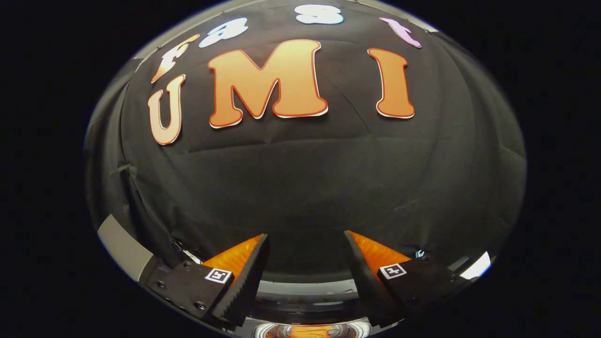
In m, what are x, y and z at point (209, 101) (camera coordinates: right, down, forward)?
(-0.321, -0.270, 0.377)

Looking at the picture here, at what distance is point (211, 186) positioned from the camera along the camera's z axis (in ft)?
1.629

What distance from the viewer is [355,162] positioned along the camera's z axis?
1.516 feet

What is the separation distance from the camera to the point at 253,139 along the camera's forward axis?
0.431m

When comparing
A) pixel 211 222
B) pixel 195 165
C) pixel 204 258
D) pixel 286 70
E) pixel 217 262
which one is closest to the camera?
pixel 217 262

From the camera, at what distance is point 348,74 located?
35.8 centimetres

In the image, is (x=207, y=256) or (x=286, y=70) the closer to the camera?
(x=286, y=70)

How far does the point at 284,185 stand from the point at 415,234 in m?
0.832

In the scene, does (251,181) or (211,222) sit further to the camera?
(211,222)

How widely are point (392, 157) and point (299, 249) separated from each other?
591 mm

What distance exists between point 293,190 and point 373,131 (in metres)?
0.340

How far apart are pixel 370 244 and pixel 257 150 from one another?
16.46 inches

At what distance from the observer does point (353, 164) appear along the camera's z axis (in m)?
0.465

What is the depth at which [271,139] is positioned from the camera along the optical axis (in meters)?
0.432

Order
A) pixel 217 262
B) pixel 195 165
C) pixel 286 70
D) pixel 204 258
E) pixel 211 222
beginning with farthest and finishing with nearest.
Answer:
pixel 204 258 → pixel 211 222 → pixel 195 165 → pixel 286 70 → pixel 217 262

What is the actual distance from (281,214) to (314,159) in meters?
0.263

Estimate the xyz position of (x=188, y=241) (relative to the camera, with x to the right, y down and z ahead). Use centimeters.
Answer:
(-80.8, 56.4, 69.3)

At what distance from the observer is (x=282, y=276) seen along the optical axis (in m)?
0.730

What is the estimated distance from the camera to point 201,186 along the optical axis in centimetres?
49.8

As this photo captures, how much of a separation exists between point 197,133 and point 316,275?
1054 mm

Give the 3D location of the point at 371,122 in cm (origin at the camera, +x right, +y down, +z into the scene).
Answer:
(20.7, -17.4, 41.6)

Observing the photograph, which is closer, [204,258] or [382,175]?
[382,175]

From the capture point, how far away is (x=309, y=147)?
443 mm
